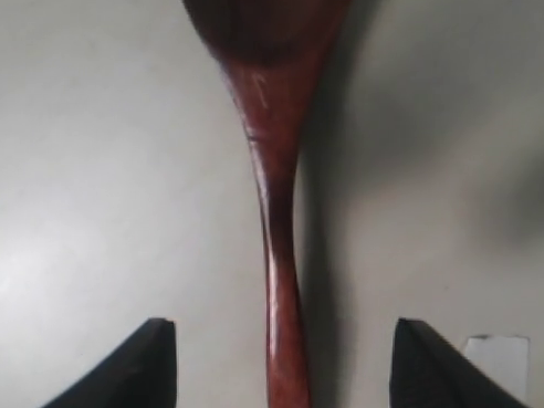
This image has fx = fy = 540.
If the end effector wanted to touch the reddish-brown wooden spoon at (x=267, y=22), how should it shift along each of its own axes? Roughly is fine. 0 inches to the left / 3 inches up / 1 inch forward
